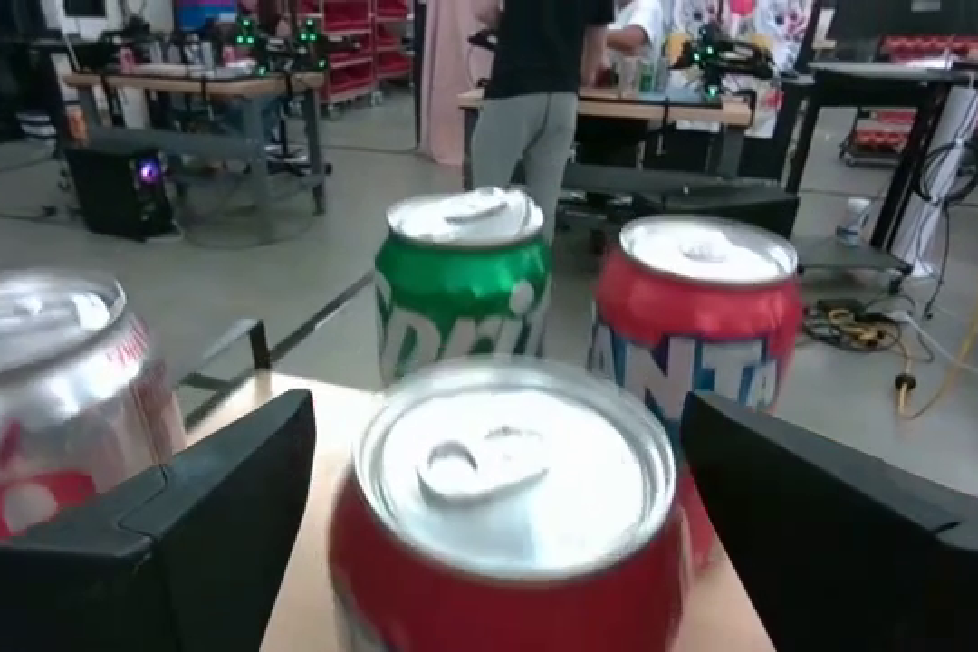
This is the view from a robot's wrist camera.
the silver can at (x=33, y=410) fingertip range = 10.2 centimeters
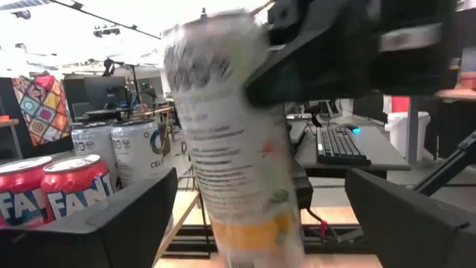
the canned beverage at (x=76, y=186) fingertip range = 22.5 centimeters
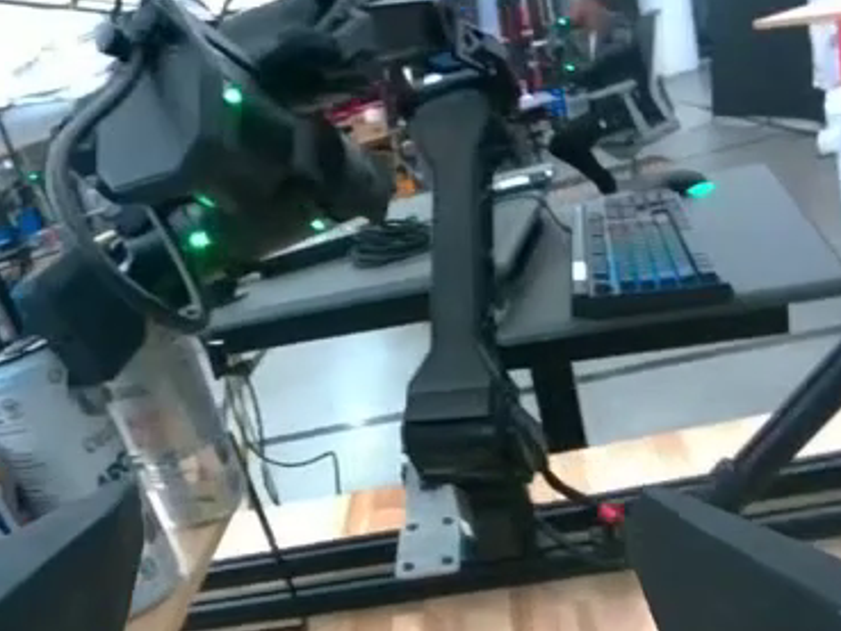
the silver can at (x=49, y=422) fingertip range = 28.6 centimeters
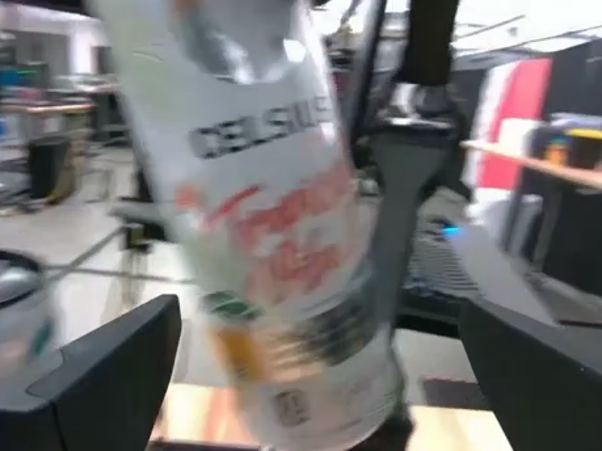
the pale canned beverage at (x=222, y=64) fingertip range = 6.6 centimeters
